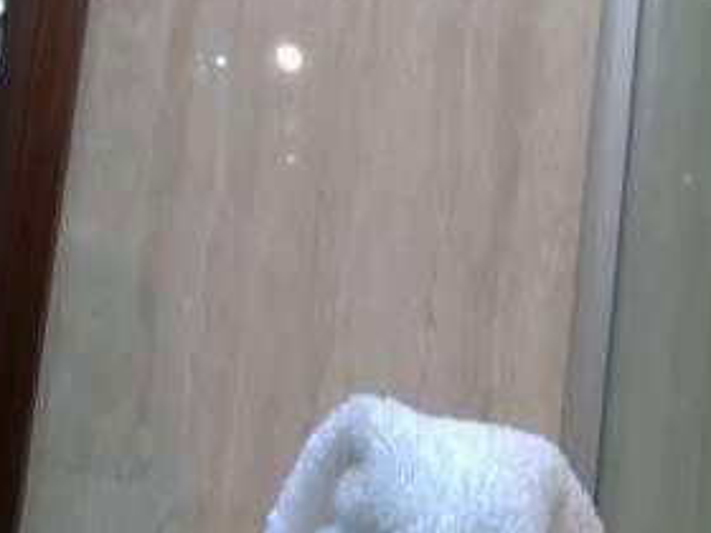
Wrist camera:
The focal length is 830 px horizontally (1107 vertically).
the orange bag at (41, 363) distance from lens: No orange bag in this image
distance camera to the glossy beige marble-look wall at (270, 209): 810 millimeters
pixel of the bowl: Not in view
